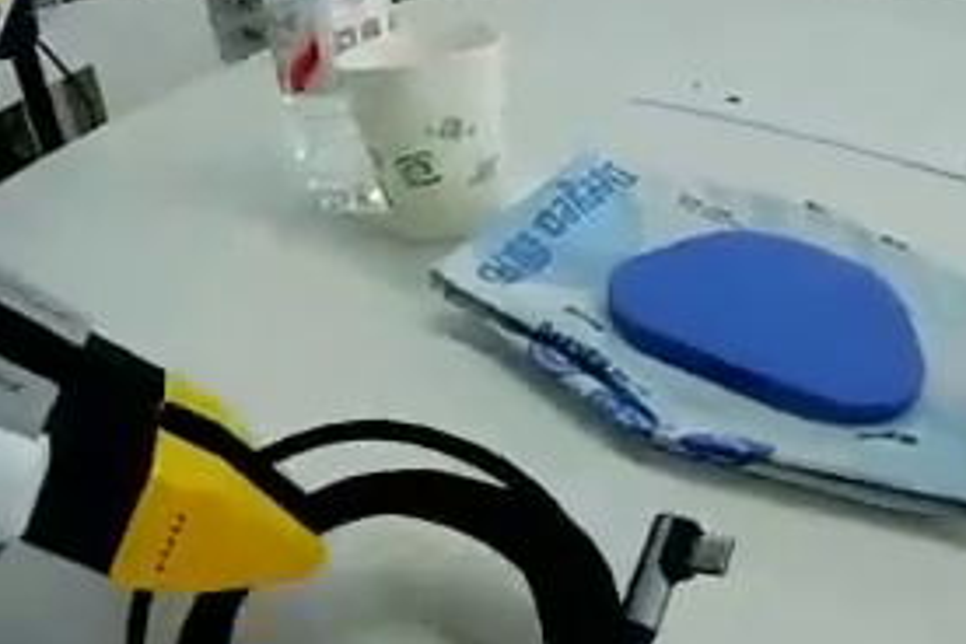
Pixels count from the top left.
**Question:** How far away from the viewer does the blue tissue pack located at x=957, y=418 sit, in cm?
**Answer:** 20.7 cm

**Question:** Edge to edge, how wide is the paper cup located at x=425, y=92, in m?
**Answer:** 0.061 m

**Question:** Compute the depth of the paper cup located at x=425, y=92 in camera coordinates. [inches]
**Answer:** 11.3 in

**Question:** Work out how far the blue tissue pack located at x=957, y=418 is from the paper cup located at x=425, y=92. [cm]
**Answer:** 23.3 cm

